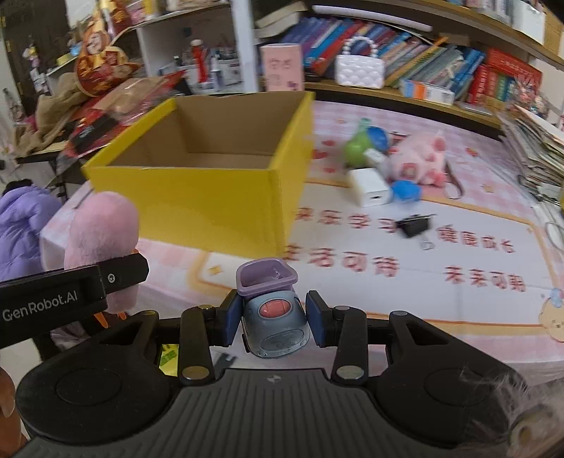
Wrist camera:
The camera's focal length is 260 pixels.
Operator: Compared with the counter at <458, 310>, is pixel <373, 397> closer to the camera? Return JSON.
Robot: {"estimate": true}
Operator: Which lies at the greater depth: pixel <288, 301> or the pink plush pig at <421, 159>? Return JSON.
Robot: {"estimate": "pink plush pig at <421, 159>"}
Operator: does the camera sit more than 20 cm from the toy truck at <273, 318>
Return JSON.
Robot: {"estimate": false}
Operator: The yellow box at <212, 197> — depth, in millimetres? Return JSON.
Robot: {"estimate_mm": 244}
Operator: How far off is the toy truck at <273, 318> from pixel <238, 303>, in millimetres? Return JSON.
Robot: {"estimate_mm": 18}
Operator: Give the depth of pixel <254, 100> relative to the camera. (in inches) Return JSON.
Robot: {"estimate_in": 15.1}
